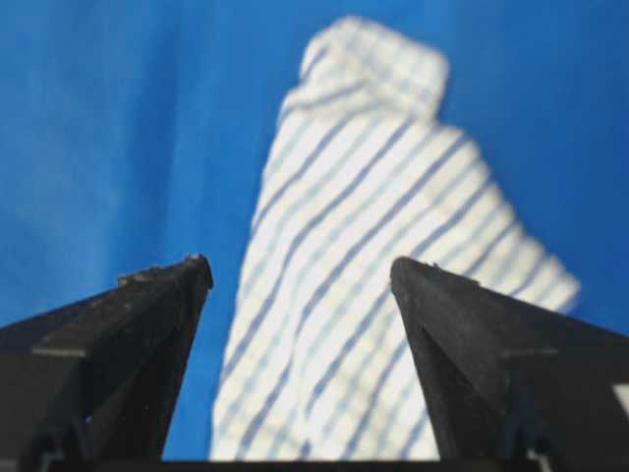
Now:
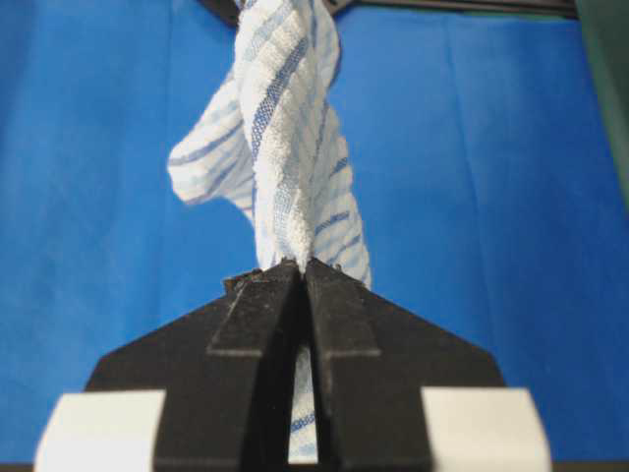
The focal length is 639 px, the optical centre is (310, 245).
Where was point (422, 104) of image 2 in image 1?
out of view
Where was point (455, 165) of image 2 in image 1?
out of view
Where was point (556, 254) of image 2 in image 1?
out of view
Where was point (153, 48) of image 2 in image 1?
out of view
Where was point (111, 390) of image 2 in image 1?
on the gripper
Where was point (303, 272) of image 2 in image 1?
on the gripper
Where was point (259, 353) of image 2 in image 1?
on the gripper
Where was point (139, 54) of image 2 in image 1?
out of view
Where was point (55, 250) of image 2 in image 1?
[26, 15]
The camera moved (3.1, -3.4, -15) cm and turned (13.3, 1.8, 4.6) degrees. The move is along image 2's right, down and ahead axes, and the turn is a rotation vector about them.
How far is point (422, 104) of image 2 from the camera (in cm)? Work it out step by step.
Match in image 1: out of view, so can't triangulate
Depth ≈ 56.0 cm
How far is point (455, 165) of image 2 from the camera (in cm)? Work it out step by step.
Match in image 1: out of view, so can't triangulate
Depth ≈ 53.7 cm
